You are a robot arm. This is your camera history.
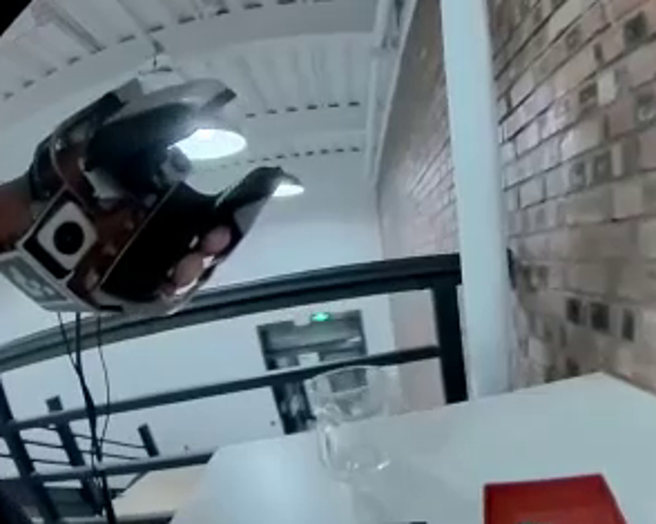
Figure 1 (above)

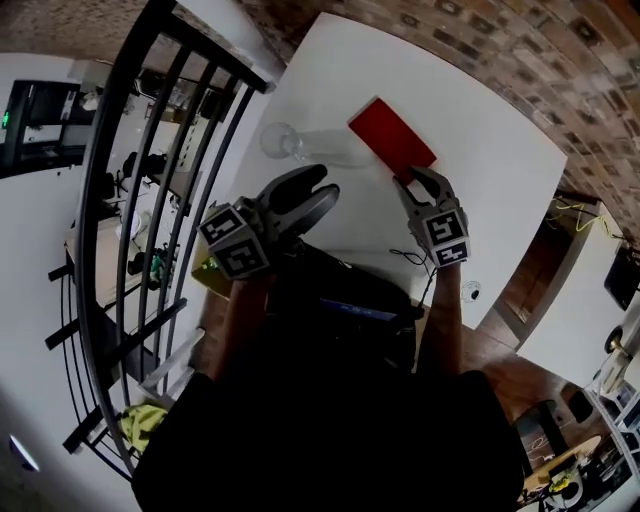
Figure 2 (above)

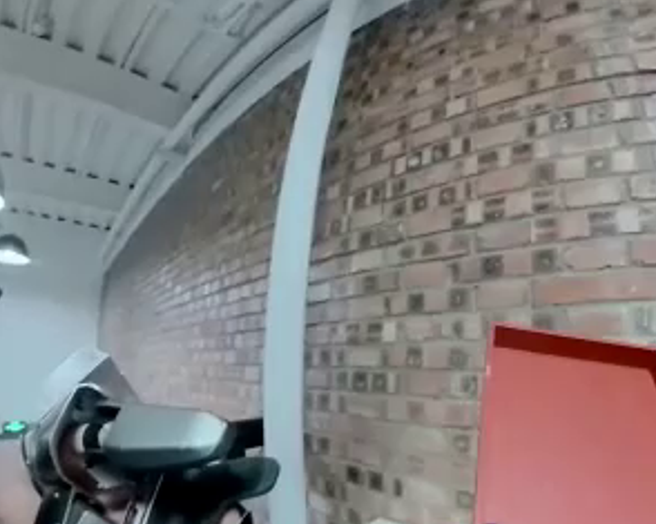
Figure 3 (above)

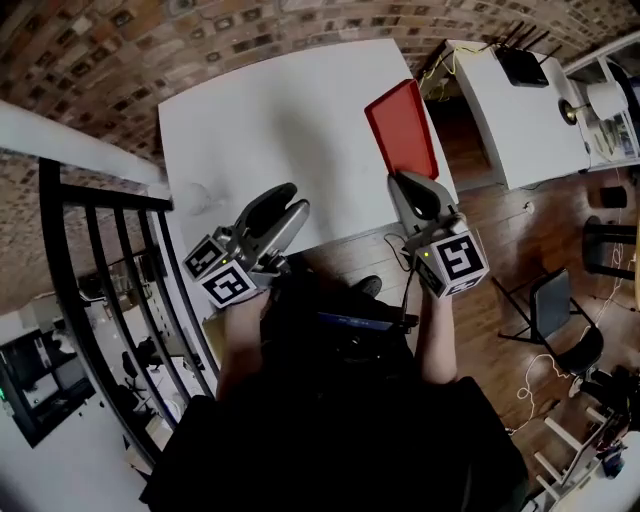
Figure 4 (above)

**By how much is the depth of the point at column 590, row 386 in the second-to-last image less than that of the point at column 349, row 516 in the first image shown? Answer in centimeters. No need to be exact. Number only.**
14

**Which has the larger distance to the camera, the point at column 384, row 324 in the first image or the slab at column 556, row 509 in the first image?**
point at column 384, row 324 in the first image

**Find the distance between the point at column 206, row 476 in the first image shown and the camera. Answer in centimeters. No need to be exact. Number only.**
39

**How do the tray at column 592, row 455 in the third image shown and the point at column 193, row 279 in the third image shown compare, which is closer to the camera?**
tray at column 592, row 455 in the third image shown

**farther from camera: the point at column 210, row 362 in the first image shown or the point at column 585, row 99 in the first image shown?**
point at column 210, row 362 in the first image shown

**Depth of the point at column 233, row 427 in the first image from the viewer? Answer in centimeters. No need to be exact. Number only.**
489

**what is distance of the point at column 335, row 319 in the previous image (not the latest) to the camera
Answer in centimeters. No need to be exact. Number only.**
97

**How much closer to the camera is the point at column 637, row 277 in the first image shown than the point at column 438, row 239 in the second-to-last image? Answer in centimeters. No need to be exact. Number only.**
43

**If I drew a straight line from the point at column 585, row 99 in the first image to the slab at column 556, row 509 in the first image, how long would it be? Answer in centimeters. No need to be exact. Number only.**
62

